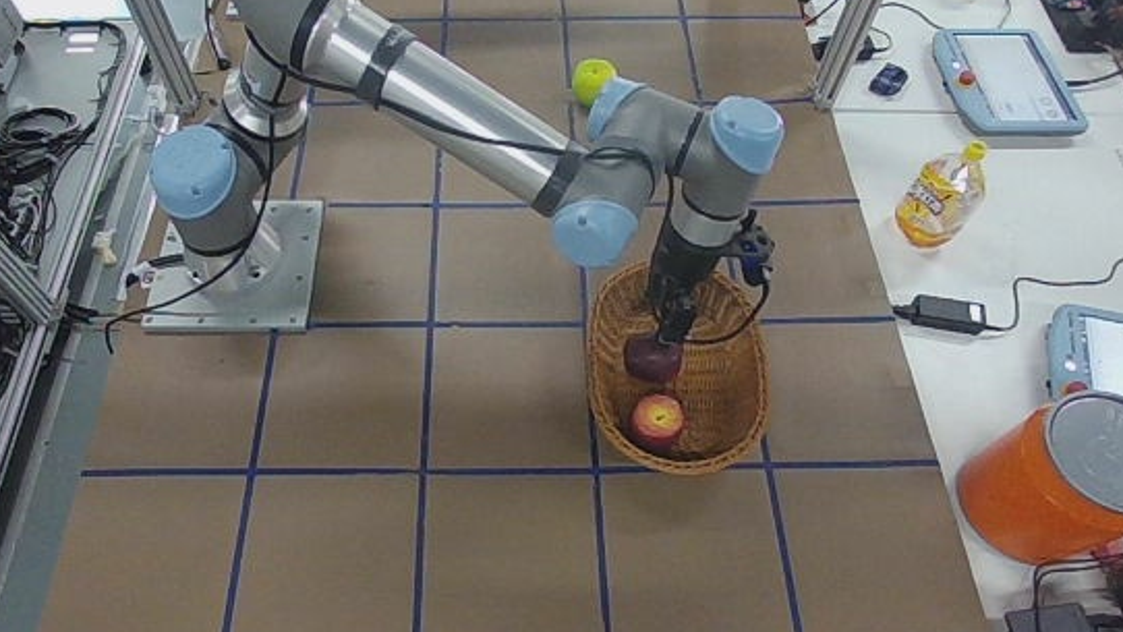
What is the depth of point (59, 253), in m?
2.07
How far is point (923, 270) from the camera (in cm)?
131.5
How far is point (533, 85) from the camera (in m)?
1.44
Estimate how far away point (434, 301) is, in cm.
120.1
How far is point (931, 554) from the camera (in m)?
1.00
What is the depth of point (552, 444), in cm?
107.9
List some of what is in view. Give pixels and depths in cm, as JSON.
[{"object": "orange juice bottle", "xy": [947, 189], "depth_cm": 125.9}, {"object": "black power adapter", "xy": [954, 316], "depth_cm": 126.0}, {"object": "dark blue pouch", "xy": [891, 79], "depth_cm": 151.9}, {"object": "orange bucket with lid", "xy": [1074, 479], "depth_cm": 91.7}]
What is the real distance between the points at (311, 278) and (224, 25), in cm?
64.2
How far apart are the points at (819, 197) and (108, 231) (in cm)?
197.0
